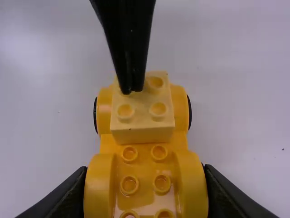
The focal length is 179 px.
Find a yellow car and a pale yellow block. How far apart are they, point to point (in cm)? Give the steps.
Yellow car: pixel (145, 144), depth ≈ 9.4 cm
Pale yellow block: pixel (143, 102), depth ≈ 8.9 cm
Offset in the image plane ≈ 2.2 cm
Depth offset = 9.4 − 8.9 = 0.5 cm
Straight-line distance = √(offset in the image plane² + depth offset²) = √(2.2² + 0.5²) = 2.3 cm
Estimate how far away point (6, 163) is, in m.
0.115
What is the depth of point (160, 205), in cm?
7.8
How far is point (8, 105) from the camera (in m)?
0.142
